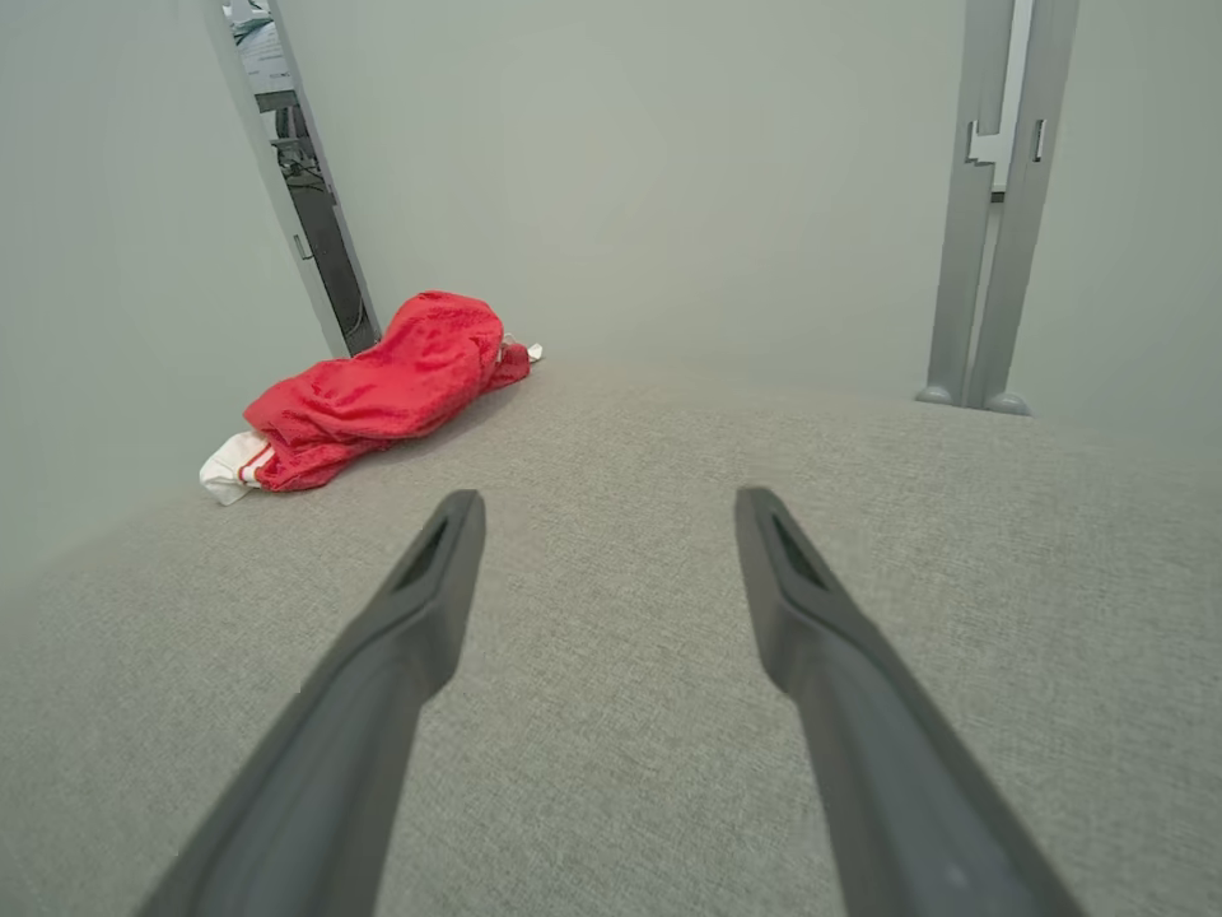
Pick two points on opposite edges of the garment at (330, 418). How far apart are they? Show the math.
Physical size ≈ 24.6 cm
Endpoints: (207, 492), (499, 319)
Size in pixels = √((499 - 207)² + (492 - 319)²) = 339 px
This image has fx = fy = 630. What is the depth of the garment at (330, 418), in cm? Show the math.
Distance = focal length × physical size / size in pixels = 630 × 24.6 / 339 = 45.7 cm
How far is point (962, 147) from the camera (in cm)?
56.9
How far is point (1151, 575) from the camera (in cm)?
24.4
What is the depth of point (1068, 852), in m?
0.17
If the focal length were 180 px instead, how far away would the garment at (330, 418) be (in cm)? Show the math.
Distance = focal length × physical size / size in pixels = 180 × 24.6 / 339 = 13.1 cm
